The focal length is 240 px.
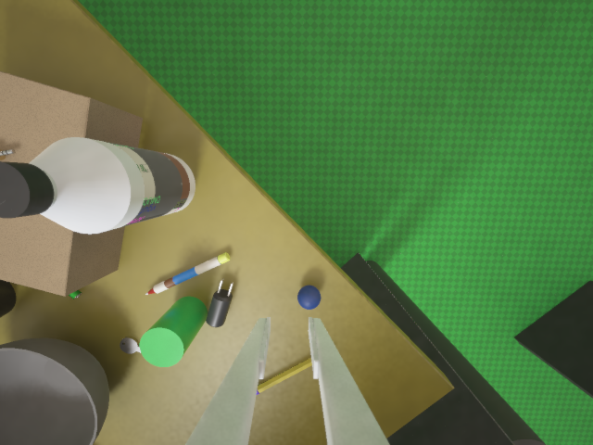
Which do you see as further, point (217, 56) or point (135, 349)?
point (217, 56)

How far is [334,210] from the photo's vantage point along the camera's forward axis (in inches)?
39.74

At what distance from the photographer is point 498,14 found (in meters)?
0.878

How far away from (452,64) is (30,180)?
1205 millimetres

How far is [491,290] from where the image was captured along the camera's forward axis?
1.066 m

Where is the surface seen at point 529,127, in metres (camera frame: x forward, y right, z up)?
(0.945, 0.905, 0.369)

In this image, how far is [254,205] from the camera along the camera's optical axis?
0.958 ft

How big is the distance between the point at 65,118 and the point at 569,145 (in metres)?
1.488

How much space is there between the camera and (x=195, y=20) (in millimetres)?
890

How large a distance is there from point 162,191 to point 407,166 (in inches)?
37.93

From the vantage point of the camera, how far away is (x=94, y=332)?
324mm

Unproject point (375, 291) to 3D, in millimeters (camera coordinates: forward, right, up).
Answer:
(728, 237, -206)

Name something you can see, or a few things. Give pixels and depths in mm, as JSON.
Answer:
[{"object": "bottle", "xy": [95, 185], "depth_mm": 160}, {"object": "cylinder", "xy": [173, 332], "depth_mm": 248}, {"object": "plug", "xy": [219, 307], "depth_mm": 288}, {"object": "pencil", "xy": [284, 375], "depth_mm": 323}, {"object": "ball", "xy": [309, 297], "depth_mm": 283}, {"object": "pen", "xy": [190, 273], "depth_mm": 296}]

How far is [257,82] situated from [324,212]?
56.4 centimetres

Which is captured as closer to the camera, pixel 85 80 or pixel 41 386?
pixel 85 80

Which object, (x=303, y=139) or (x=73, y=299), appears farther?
(x=303, y=139)

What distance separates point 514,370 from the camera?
3.722 ft

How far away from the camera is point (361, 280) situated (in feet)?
2.750
